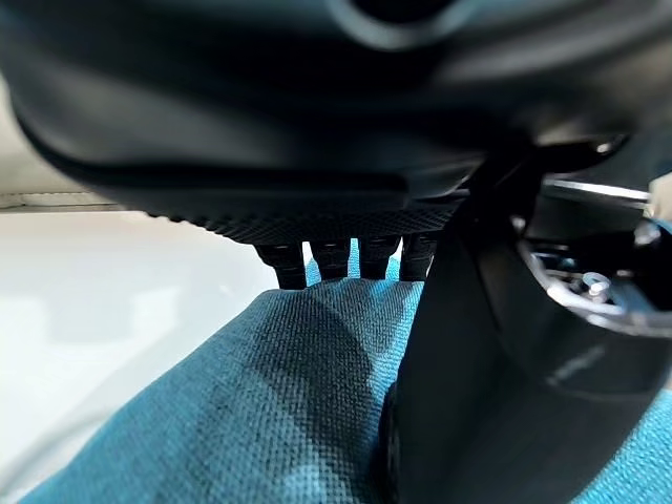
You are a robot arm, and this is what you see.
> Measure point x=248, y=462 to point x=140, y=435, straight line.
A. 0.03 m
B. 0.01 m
A. 0.03 m
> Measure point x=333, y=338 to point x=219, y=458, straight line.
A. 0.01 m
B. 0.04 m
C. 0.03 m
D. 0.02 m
B. 0.04 m
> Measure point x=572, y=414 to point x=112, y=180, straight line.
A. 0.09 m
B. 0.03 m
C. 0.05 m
A. 0.09 m
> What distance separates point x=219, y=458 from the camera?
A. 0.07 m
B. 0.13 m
A. 0.07 m
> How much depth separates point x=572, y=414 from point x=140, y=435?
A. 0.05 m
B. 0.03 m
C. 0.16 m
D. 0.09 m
B. 0.03 m
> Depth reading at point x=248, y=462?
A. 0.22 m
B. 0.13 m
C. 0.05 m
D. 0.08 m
D. 0.08 m
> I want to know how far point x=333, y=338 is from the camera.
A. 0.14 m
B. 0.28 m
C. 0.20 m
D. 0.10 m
D. 0.10 m
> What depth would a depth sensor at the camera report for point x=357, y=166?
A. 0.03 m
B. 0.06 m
B. 0.06 m
